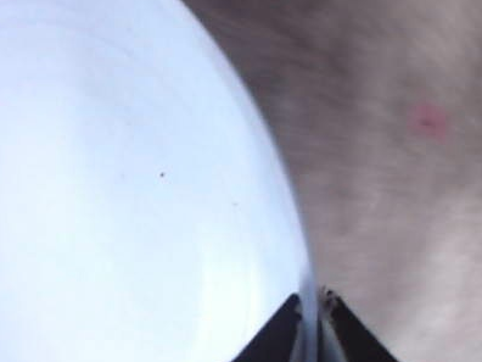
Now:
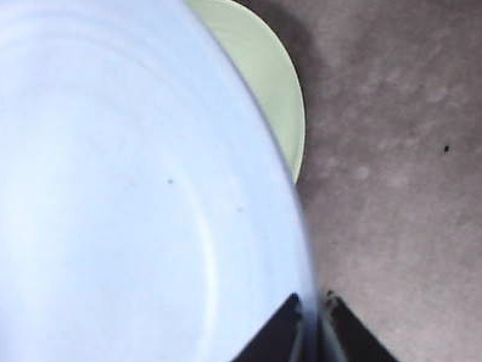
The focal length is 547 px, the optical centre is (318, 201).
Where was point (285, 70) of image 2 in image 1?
out of view
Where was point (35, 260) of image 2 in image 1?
out of view
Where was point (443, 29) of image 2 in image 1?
out of view
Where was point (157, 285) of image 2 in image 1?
out of view
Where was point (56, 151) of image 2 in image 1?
out of view
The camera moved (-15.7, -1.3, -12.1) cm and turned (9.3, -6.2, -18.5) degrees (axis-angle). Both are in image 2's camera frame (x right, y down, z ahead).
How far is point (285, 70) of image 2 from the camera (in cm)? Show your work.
In image 1: out of view, so can't triangulate
Depth ~ 36.2 cm
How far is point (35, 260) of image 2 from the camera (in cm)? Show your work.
In image 1: out of view, so can't triangulate
Depth ~ 19.5 cm
